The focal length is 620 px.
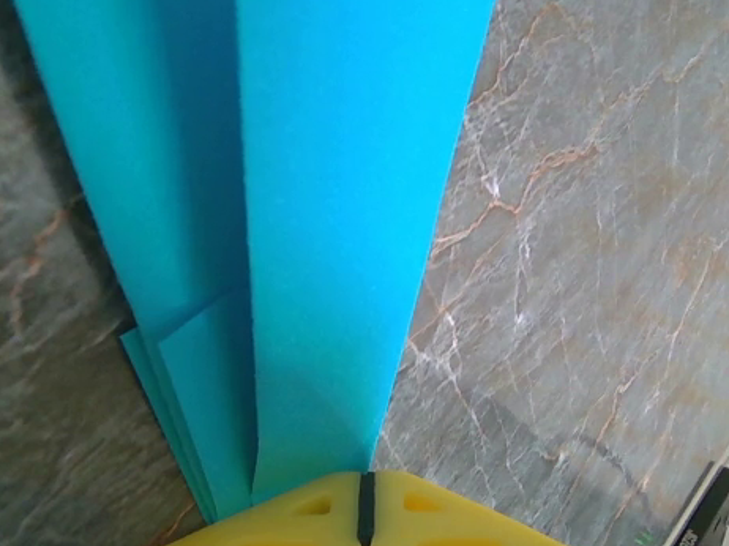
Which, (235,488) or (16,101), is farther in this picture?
(235,488)

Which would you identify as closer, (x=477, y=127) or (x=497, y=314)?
(x=477, y=127)

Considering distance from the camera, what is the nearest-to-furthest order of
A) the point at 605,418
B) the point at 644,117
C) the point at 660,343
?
the point at 644,117 < the point at 605,418 < the point at 660,343

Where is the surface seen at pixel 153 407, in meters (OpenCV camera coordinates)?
(-0.022, 0.014, 0.064)

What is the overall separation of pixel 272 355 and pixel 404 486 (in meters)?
0.030

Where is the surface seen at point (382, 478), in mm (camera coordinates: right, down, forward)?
(3, 29, 86)

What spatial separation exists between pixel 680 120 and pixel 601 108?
51 mm

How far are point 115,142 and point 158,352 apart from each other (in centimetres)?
2.1

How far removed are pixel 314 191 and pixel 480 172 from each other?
4.5 cm

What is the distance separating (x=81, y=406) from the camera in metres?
0.058

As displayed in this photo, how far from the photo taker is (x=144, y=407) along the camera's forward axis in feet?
0.207

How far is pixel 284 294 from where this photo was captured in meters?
0.064

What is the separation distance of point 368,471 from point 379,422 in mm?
16

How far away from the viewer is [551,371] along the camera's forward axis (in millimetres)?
141

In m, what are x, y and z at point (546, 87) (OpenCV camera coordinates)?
(0.031, -0.032, 0.106)

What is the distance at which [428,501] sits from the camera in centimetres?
8.0

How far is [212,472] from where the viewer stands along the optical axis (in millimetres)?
70

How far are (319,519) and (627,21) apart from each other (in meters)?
0.109

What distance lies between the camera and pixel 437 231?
9.4 centimetres

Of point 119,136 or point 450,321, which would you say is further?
point 450,321

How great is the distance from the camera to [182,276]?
59 mm

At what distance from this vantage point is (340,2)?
0.174 feet

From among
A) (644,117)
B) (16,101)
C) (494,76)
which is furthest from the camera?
(644,117)
